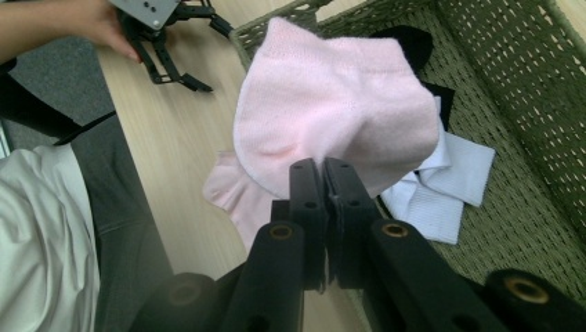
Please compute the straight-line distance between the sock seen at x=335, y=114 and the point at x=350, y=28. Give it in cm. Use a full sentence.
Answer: The segment joining the sock seen at x=335, y=114 and the point at x=350, y=28 has a length of 28.5 cm.
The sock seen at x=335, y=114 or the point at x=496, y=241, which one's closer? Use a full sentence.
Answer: The nearer to the camera, of the point at x=496, y=241 and the sock seen at x=335, y=114, is the sock seen at x=335, y=114.
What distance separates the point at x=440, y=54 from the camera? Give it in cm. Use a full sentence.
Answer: The range from the camera to the point at x=440, y=54 is 36.8 cm.
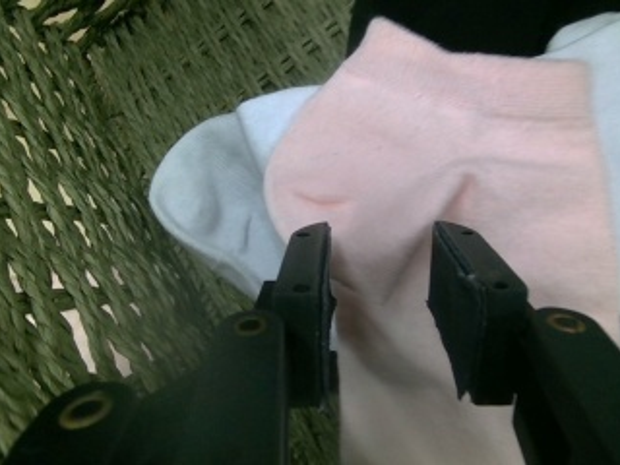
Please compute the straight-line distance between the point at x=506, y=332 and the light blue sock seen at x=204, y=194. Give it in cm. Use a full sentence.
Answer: The segment joining the point at x=506, y=332 and the light blue sock seen at x=204, y=194 has a length of 10.6 cm.
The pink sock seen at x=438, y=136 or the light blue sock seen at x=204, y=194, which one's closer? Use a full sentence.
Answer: The nearer to the camera, of the light blue sock seen at x=204, y=194 and the pink sock seen at x=438, y=136, is the pink sock.
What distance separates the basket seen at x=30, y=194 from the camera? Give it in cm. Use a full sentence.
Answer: The range from the camera to the basket seen at x=30, y=194 is 11.6 cm.
